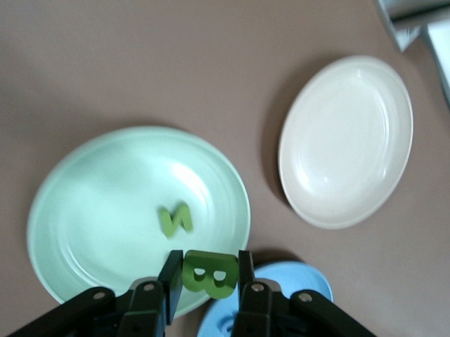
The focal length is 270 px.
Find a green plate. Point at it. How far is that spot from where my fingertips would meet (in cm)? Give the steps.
Where the fingertips would meet: pixel (210, 274), depth ≈ 16.4 cm
Green plate: pixel (85, 182), depth ≈ 23.8 cm
Forward = object depth - fingertip depth = 23.8 - 16.4 = 7.4 cm
Right of the fingertips ≈ -11.4 cm
Down from the fingertips ≈ -5.2 cm
Distance = √(forward² + right² + down²) = √(7.4² + (-11.4)² + (-5.2)²) = 14.6 cm
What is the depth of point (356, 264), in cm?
41.2
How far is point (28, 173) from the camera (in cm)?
22.9
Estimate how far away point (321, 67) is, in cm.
30.6
